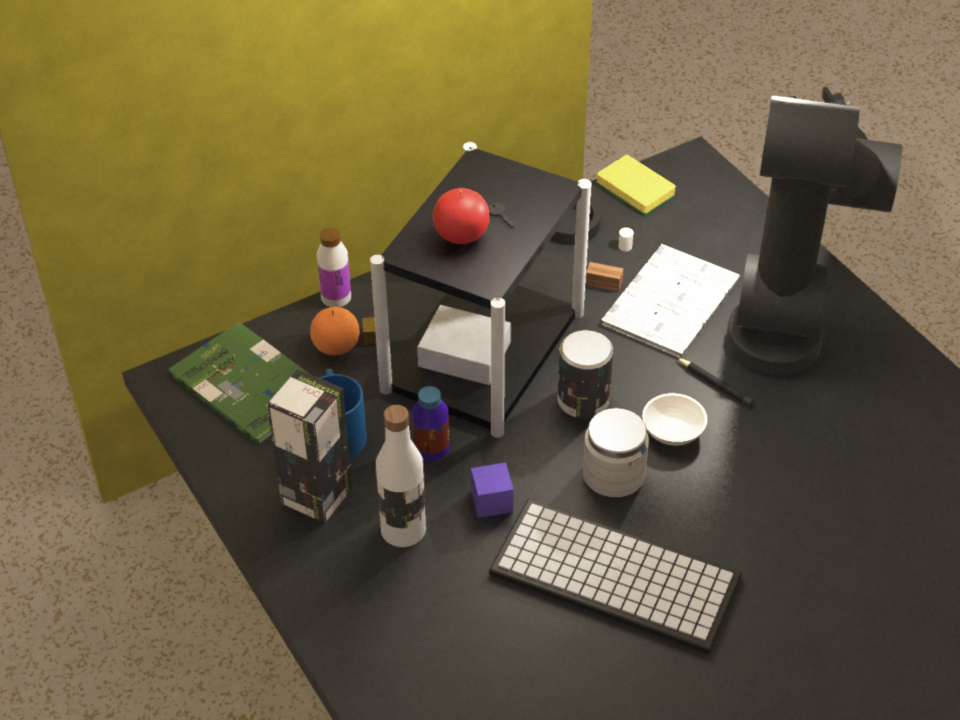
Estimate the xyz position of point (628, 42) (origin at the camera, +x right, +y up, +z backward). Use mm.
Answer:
(371, 794, -4080)

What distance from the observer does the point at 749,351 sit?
2357 mm

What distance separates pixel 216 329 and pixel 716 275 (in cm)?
94.8

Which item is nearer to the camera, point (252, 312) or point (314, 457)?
point (314, 457)

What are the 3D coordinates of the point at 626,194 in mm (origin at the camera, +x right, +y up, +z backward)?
(235, 265, -2614)

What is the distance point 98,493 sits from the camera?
3.093 metres

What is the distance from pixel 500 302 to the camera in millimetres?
2111

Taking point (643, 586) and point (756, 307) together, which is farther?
point (756, 307)

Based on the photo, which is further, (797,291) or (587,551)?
(797,291)

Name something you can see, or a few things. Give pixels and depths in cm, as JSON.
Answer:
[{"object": "box", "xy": [459, 344], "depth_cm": 233.4}, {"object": "block", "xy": [604, 276], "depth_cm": 247.7}]

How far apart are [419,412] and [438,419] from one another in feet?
0.090

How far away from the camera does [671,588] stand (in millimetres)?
2093

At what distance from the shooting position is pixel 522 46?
114.01 inches

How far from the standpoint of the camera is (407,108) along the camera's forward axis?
2.843 metres

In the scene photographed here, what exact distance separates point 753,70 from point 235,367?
6.735ft

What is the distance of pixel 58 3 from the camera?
234.6cm

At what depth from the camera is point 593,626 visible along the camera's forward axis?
2072mm

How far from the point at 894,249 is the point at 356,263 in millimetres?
1249
